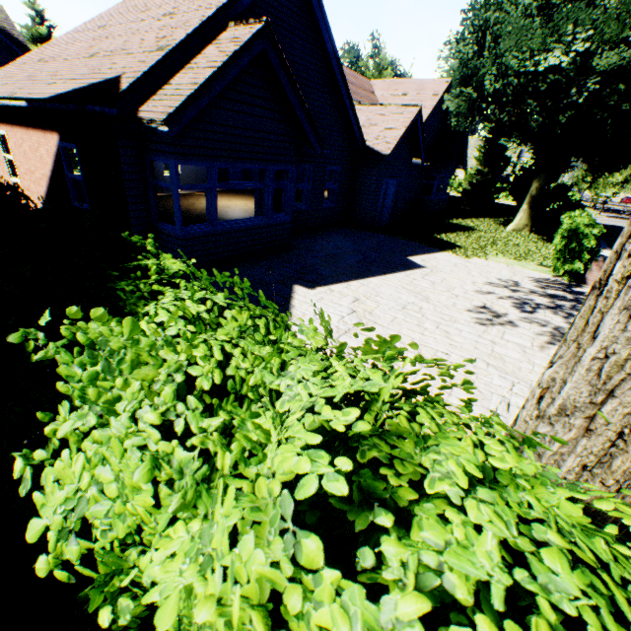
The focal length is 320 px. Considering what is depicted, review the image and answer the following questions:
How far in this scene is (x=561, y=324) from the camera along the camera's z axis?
757cm

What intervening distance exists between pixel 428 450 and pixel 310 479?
0.61 m

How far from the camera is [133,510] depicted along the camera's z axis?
0.96 metres

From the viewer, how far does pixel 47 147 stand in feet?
28.8

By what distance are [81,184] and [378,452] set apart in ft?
61.3

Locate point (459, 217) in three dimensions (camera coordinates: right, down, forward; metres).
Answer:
(9.99, -6.79, 21.83)

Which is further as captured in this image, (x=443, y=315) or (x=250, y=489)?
(x=443, y=315)

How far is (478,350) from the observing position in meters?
6.07

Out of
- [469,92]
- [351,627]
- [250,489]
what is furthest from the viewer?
[469,92]

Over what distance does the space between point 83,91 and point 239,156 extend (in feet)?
11.2

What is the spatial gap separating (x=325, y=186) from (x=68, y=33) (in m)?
10.1

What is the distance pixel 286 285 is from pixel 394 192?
1147 centimetres

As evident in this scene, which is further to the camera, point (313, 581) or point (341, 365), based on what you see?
point (341, 365)

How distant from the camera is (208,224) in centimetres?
1273

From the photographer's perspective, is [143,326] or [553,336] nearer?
[143,326]

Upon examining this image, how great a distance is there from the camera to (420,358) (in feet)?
4.80

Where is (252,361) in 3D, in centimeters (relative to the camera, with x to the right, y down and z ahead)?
(-31, 23, 158)

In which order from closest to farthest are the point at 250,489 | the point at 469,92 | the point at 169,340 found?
the point at 250,489, the point at 169,340, the point at 469,92

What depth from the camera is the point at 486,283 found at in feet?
32.1

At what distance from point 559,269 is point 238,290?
1265 cm

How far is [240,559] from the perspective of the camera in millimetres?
712

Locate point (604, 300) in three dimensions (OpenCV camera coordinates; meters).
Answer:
(1.00, -0.05, 1.09)

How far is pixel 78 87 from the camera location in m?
7.10
